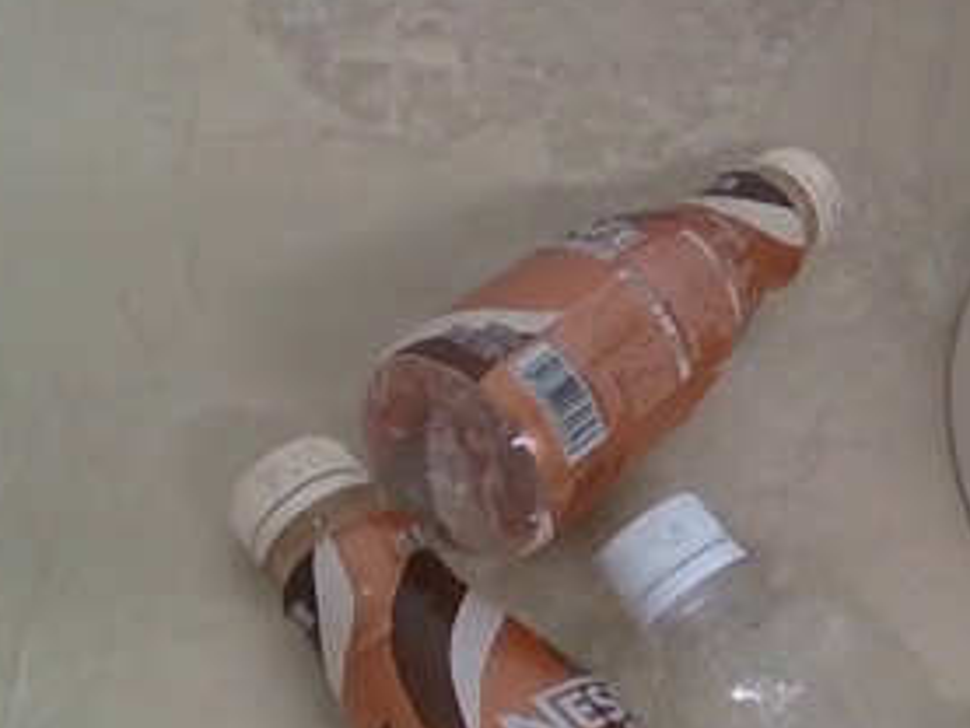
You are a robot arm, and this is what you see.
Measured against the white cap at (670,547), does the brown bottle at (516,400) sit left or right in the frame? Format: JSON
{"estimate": "left"}
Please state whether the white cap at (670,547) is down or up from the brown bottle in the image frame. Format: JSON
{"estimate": "down"}
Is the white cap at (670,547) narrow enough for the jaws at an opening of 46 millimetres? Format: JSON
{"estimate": true}
